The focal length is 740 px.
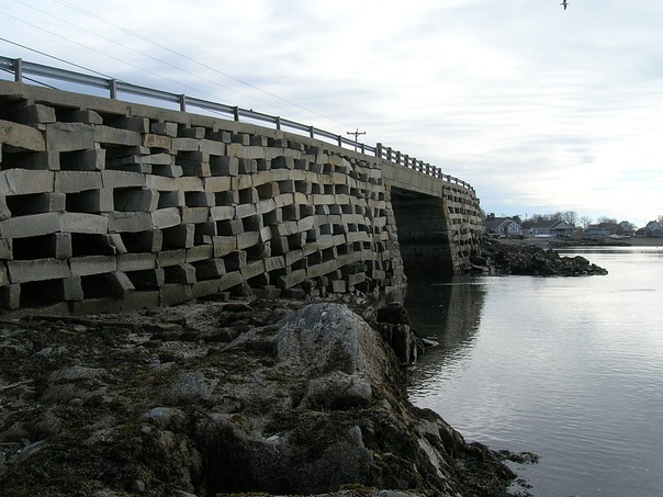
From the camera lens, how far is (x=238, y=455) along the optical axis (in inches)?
253

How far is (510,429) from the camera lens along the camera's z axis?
36.1ft

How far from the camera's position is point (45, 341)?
10.8 m

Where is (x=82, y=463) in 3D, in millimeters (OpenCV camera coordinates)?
(-1966, 1701, 5872)

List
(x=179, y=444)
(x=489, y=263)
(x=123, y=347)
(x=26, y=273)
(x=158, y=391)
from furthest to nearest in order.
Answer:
(x=489, y=263) > (x=26, y=273) > (x=123, y=347) > (x=158, y=391) > (x=179, y=444)

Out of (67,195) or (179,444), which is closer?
(179,444)

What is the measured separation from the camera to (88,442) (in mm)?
6262

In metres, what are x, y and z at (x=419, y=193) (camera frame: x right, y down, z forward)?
(5.33, -3.31, 44.63)

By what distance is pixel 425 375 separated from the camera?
14895 mm

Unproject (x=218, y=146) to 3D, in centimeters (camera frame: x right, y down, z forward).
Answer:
(-312, -283, 2058)

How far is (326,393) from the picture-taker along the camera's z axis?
751cm

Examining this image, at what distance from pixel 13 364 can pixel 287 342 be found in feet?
11.6

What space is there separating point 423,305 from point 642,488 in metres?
20.7

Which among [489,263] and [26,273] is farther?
[489,263]

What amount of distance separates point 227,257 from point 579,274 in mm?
34293

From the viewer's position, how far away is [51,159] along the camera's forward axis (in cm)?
1457

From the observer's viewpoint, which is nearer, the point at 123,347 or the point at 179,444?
the point at 179,444

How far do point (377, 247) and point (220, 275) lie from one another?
15471mm

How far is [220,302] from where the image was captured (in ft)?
61.5

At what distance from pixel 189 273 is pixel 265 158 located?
641 centimetres

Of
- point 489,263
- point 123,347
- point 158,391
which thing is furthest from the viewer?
point 489,263

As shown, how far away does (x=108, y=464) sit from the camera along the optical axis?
5.87 metres

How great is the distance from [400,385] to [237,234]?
39.4ft
